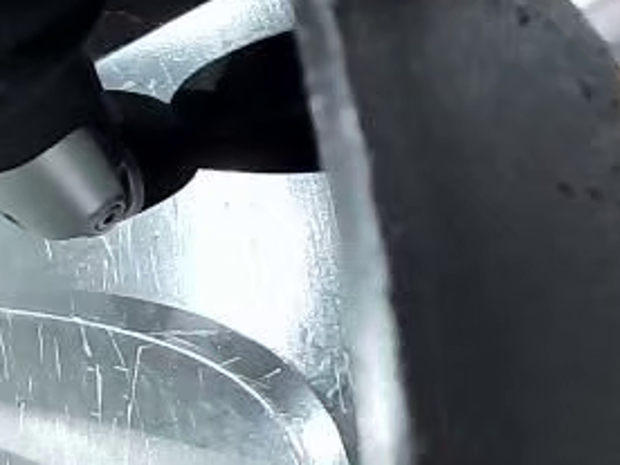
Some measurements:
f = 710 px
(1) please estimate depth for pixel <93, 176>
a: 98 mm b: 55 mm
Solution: a
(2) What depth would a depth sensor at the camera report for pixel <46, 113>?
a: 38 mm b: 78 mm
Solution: b
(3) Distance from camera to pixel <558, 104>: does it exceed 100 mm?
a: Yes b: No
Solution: b
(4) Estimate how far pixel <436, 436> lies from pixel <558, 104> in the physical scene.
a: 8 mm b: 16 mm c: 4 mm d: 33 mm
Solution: d
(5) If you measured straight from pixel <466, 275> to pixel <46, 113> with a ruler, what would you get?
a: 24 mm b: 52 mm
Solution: b
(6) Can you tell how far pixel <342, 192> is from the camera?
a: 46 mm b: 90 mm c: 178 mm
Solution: a
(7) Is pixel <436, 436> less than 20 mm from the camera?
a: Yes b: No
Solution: b
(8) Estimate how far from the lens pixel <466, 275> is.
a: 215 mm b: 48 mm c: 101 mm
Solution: b
